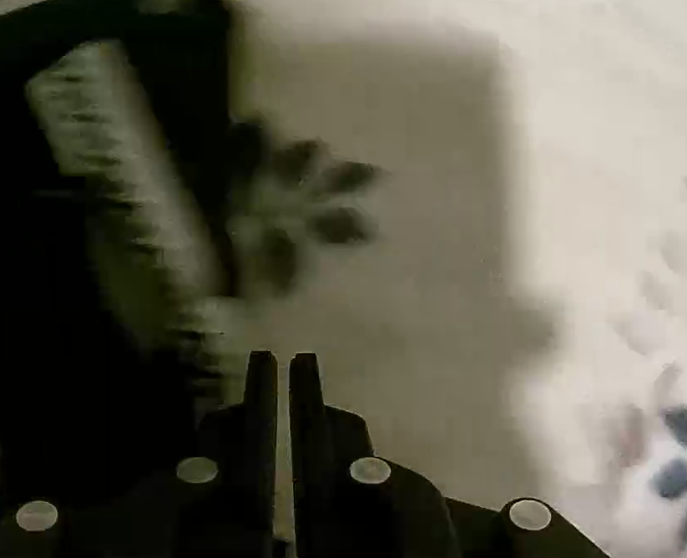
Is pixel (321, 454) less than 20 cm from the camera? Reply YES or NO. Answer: YES
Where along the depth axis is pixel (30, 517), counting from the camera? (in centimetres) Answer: 6.1
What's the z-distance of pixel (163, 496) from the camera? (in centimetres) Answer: 7.2
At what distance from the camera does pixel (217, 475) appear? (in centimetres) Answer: 7.8
